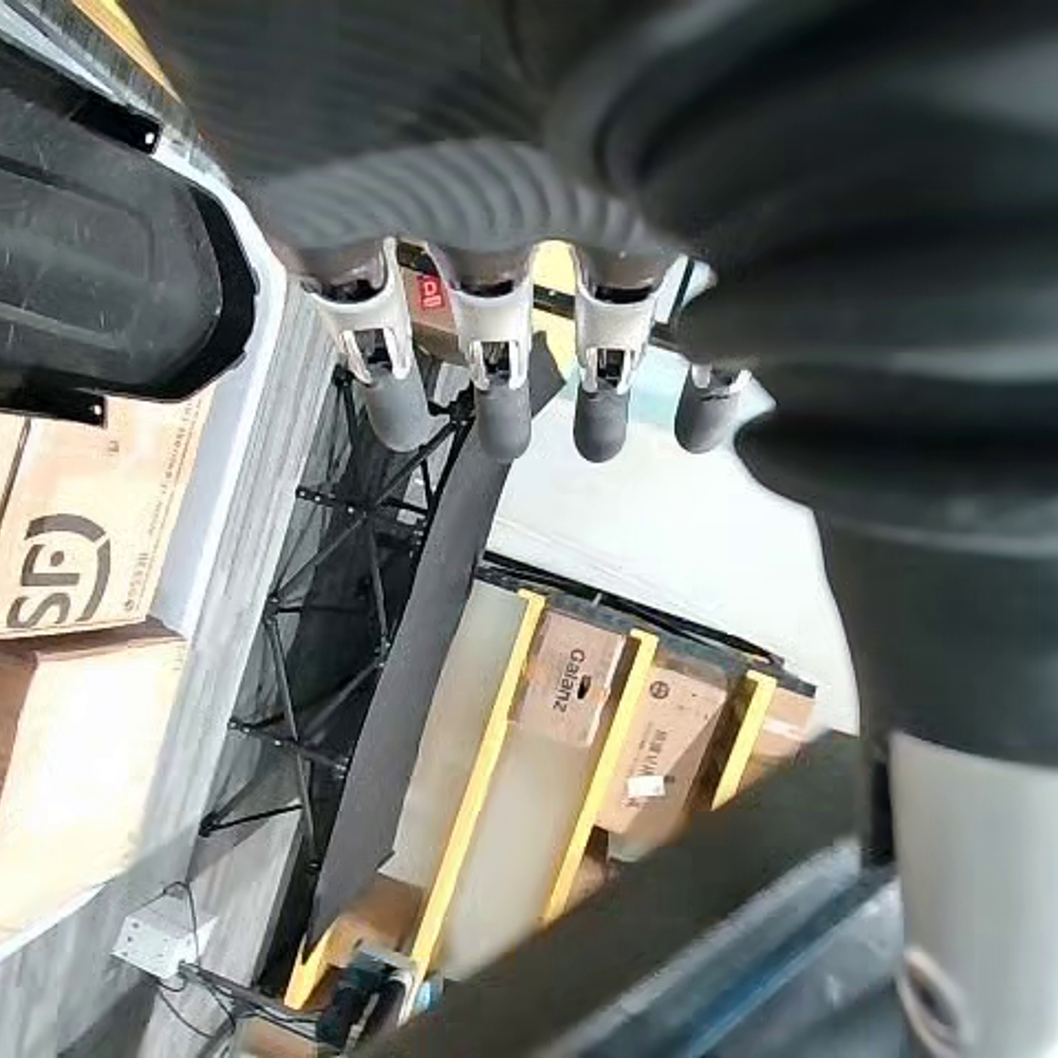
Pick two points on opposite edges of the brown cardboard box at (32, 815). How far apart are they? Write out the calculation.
Real size ~ 22.6 cm
Endpoints: (1, 940), (78, 634)
Apparent size = sqrt((78 - 1)**2 + (940 - 634)**2) = 316 px
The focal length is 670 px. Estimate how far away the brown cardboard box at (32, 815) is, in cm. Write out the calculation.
Distance = focal length * real size / apparent size = 670 * 22.6 / 316 = 47.9 cm
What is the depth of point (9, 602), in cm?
39.5
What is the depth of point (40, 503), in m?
0.391
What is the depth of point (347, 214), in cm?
8.8
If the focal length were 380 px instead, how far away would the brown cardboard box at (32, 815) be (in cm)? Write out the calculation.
Distance = focal length * real size / apparent size = 380 * 22.6 / 316 = 27.2 cm
